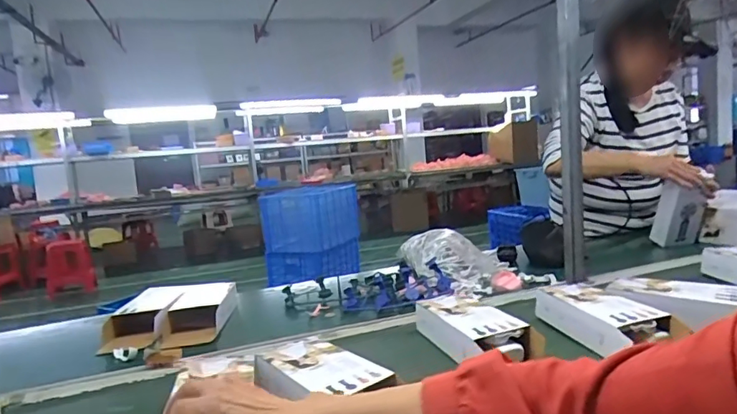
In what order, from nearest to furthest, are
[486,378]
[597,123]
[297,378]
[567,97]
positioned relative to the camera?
[486,378]
[297,378]
[567,97]
[597,123]

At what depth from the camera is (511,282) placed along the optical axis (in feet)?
3.402

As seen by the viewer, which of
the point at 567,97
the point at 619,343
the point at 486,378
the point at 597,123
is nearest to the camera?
the point at 486,378

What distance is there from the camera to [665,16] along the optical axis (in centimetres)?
142.5

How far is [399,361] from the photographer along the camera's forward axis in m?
0.837

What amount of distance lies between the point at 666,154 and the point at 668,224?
273 millimetres

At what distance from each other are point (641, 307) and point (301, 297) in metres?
0.633

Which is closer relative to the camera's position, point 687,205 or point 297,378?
point 297,378

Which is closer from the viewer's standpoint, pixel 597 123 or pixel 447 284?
pixel 447 284

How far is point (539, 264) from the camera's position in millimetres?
1197

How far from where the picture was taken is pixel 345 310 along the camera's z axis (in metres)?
0.970

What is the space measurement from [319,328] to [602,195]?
3.102 ft

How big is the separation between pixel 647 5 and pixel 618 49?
0.159m

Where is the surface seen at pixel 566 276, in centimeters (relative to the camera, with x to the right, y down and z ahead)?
(41.3, 14.5, 103.3)

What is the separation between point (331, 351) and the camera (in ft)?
2.230

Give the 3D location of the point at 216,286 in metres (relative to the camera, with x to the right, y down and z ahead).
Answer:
(-0.315, 0.165, 1.028)

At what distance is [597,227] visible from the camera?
1.439 metres

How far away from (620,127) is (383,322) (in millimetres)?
956

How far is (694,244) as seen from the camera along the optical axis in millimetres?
1261

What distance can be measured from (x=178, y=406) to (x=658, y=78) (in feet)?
5.053

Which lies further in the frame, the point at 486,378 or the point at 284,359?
the point at 284,359

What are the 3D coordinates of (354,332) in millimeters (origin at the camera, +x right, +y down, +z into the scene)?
(-25, 219, 869)

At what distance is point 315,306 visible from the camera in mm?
1014
